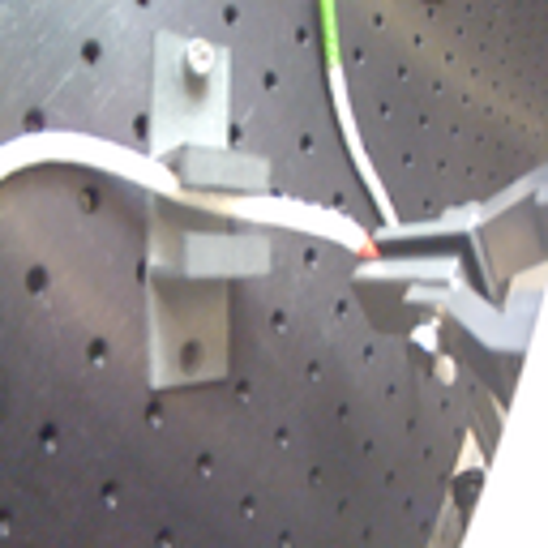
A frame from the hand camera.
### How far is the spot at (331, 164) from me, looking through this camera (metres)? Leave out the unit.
0.184

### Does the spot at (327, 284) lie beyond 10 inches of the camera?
No

